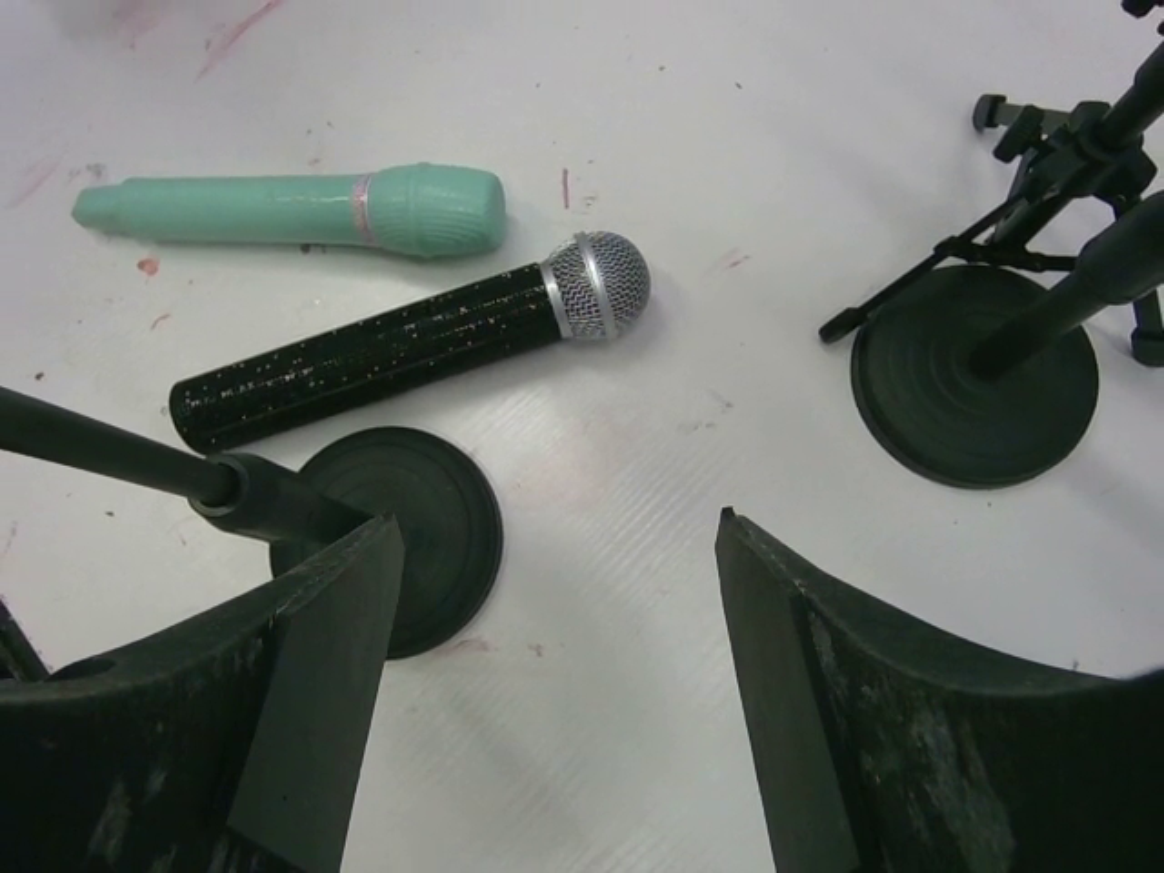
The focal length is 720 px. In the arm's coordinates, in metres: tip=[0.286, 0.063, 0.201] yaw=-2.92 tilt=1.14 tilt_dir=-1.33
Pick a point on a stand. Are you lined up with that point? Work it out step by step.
Stand: at (975, 377)
Going straight down, the gripper lands at: (597, 592)
Gap right in the image ≈ 0.176 m
Gap up in the image ≈ 0.091 m
Image right, in the arm's axes = (cos(yaw), sin(yaw)) = (cos(-2.92), sin(-2.92)) = (-0.976, -0.220)
Image up, in the arm's axes = (-sin(yaw), cos(yaw)) = (0.220, -0.976)
Move = gap right × image right + gap up × image up = 0.176 × (-0.976, -0.220) + 0.091 × (0.220, -0.976) = (-0.152, -0.128) m
Goal = tip + move = (0.286, 0.063) + (-0.152, -0.128) = (0.134, -0.065) m
Distance to move = √((-0.152)² + (-0.128)²) = 0.199 m
Lined up (within 0.02 m)? 0.199 ≥ 0.02, so no
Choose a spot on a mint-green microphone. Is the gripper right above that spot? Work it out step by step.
Mint-green microphone: at (422, 210)
Going straight down, the gripper lands at: (597, 592)
Gap right in the image ≈ -0.079 m
Gap up in the image ≈ 0.178 m
Image right, in the arm's axes = (cos(yaw), sin(yaw)) = (cos(-2.92), sin(-2.92)) = (-0.976, -0.220)
Image up, in the arm's axes = (-sin(yaw), cos(yaw)) = (0.220, -0.976)
Move = gap right × image right + gap up × image up = -0.079 × (-0.976, -0.220) + 0.178 × (0.220, -0.976) = (0.116, -0.156) m
Goal = tip + move = (0.286, 0.063) + (0.116, -0.156) = (0.402, -0.093) m
Distance to move = √(0.116² + (-0.156)²) = 0.194 m
Lined up (within 0.02 m)? 0.194 ≥ 0.02, so no
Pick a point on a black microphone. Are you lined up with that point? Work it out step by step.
Black microphone: at (588, 290)
Going straight down, the gripper lands at: (597, 592)
Gap right in the image ≈ 0.000 m
Gap up in the image ≈ 0.128 m
Image right, in the arm's axes = (cos(yaw), sin(yaw)) = (cos(-2.92), sin(-2.92)) = (-0.976, -0.220)
Image up, in the arm's axes = (-sin(yaw), cos(yaw)) = (0.220, -0.976)
Move = gap right × image right + gap up × image up = 0.000 × (-0.976, -0.220) + 0.128 × (0.220, -0.976) = (0.028, -0.125) m
Goal = tip + move = (0.286, 0.063) + (0.028, -0.125) = (0.314, -0.062) m
Distance to move = √(0.028² + (-0.125)²) = 0.128 m
Lined up (within 0.02 m)? 0.128 ≥ 0.02, so no
